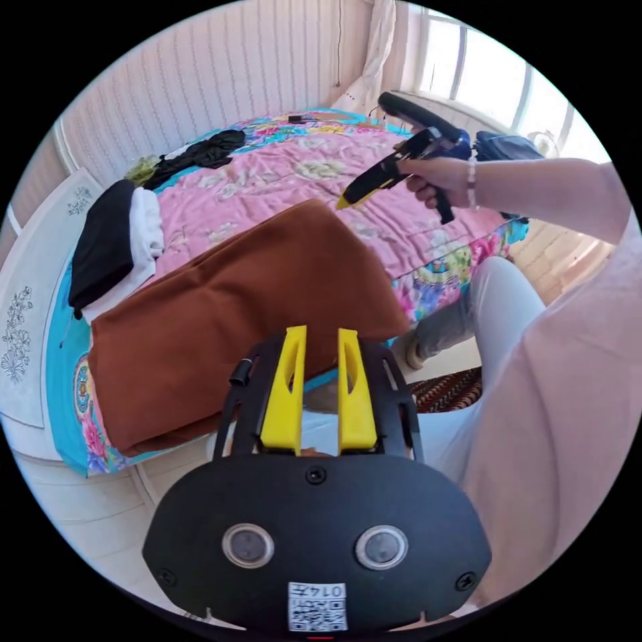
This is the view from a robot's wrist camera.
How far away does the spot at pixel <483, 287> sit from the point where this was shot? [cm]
39.2
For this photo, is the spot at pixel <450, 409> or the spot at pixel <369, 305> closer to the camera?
spot at pixel <369, 305>
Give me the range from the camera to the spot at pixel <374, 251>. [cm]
35.6
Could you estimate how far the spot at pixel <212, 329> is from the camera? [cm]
25.0
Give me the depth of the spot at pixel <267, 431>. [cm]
6.3
